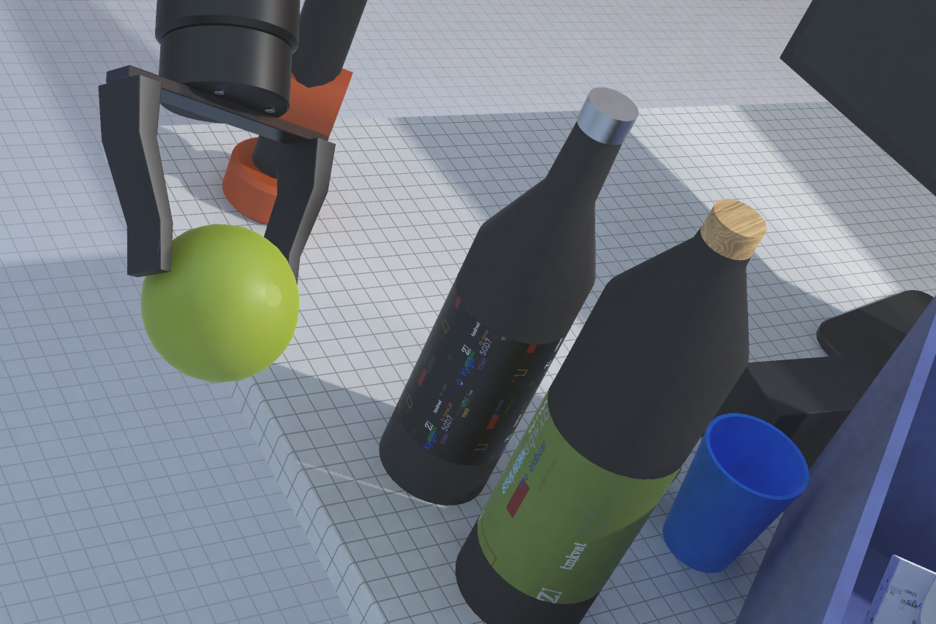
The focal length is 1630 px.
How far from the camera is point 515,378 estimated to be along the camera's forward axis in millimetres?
984

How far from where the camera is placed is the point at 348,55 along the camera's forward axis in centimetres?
260.8

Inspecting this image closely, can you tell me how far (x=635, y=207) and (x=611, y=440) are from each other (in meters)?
0.536

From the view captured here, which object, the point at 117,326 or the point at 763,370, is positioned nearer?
the point at 763,370

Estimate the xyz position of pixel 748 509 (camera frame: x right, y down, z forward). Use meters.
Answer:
(0.179, 0.127, 1.042)

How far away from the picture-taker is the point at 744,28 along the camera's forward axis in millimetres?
3186

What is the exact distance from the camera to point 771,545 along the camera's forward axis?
3.689 feet

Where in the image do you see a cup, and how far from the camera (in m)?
(725, 505), 1.047 m

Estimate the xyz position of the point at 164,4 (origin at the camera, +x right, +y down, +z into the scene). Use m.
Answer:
(-0.146, -0.149, 0.785)

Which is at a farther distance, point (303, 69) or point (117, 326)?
point (117, 326)

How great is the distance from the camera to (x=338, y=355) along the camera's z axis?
112.6 centimetres

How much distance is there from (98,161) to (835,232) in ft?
3.622

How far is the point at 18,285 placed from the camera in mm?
1971

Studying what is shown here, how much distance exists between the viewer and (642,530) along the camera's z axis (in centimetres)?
110.5

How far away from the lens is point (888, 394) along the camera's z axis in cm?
100.9

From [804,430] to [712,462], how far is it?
0.463 ft

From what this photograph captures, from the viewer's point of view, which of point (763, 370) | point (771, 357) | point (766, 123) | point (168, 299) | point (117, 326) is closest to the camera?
point (168, 299)

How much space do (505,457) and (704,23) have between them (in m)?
2.174
